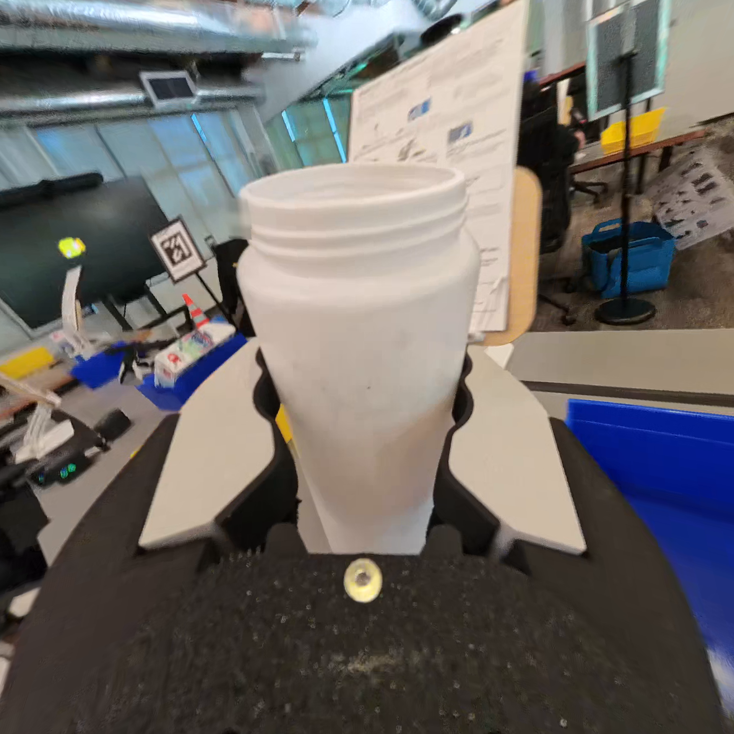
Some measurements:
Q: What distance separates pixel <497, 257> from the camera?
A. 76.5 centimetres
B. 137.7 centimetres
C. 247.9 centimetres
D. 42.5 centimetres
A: D.
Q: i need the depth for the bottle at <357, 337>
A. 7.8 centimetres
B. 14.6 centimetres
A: A.
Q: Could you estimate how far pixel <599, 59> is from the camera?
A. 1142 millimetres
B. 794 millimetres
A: A.
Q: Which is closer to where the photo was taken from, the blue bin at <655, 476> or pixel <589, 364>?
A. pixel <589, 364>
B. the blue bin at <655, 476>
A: B.
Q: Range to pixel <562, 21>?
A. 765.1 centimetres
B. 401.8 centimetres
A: B.
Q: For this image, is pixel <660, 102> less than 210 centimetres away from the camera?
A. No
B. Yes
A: A.
